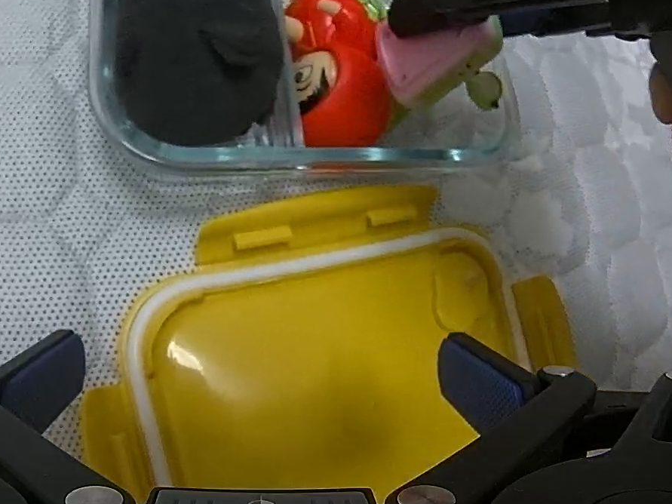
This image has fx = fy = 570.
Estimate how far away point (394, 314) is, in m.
0.244
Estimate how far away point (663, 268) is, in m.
0.325
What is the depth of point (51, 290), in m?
0.209
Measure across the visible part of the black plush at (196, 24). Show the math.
Physical size ≈ 6.3 cm
Opposite edges: (117, 25), (278, 23)
Size in the image = sqrt((278 - 117)^2 + (25 - 23)^2) = 161 px
